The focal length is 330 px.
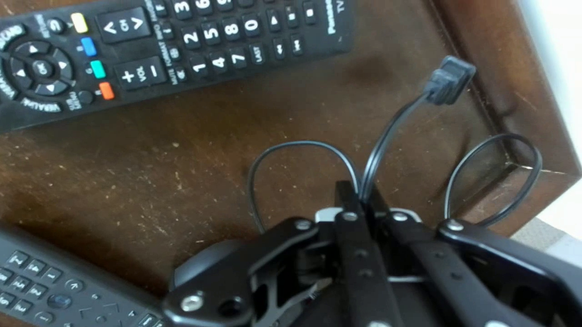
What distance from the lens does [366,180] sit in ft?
0.511

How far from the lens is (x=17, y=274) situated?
188mm

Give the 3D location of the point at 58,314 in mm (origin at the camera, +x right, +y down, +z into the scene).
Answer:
(-143, 90, 202)

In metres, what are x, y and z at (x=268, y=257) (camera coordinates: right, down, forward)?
(-0.008, 0.028, 0.101)

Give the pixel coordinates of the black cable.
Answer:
(380,145)

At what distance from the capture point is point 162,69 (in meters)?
0.170

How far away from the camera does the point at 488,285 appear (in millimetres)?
110

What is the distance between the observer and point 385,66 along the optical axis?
0.227 metres

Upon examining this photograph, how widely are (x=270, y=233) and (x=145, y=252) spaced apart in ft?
0.497

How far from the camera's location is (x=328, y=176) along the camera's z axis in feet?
0.799

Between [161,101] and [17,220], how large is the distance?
0.113 metres

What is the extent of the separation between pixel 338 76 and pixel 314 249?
137 millimetres

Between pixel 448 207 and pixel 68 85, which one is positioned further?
pixel 448 207

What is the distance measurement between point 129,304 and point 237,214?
0.289 ft

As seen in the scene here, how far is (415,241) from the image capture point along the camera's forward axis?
0.343 feet

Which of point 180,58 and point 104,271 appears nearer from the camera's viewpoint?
point 180,58

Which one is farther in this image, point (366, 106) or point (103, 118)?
point (366, 106)

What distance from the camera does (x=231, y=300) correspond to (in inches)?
3.40
